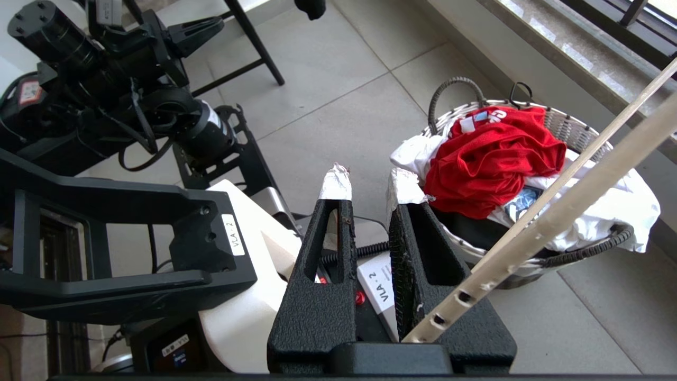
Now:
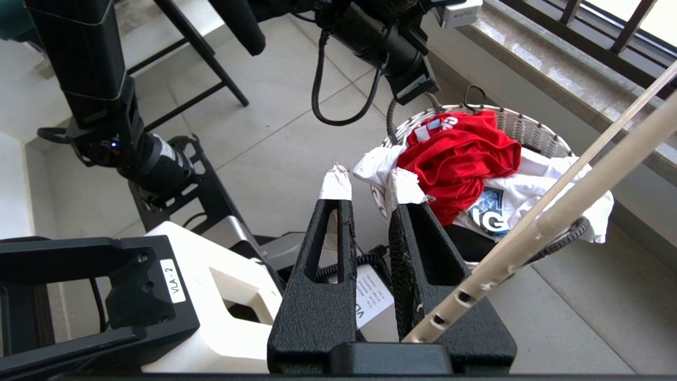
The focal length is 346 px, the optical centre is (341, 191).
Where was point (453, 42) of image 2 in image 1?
[498, 35]
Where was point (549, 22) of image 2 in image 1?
[608, 23]
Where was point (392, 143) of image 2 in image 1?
[432, 133]
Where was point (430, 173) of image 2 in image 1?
[472, 165]
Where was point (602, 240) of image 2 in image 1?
[642, 250]
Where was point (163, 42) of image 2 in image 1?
[205, 15]
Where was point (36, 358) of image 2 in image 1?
[124, 285]
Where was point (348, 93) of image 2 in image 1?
[384, 81]
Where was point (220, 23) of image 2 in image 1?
[263, 1]
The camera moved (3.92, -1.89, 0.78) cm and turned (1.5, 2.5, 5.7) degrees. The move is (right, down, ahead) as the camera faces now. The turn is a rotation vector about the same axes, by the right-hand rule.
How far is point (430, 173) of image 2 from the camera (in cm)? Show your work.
In image 1: (472, 165)
Lens distortion: small
Corrected for the turn = (472, 165) rotated by (-1.5, -2.5, -5.7) degrees = (452, 162)
Shift in x = 452 - 430 = 22 px
Pixels from centre = 452 - 341 = 111 px
Depth = (focal length * move right - pixels from centre * move ahead) / shift = (346 * 3.92 - 111 * 0.78) / 22 = (1356.32 - 86.58) / 22 = 1269.74 / 22 = 57.7 cm
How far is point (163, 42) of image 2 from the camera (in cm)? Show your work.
In image 1: (205, 15)
Lens distortion: small
Corrected for the turn = (205, 15) rotated by (-1.5, -2.5, -5.7) degrees = (172, 38)
Shift in x = 172 - 163 = 9 px, too small to triangulate
Depth by eye ≈ 140.7 cm
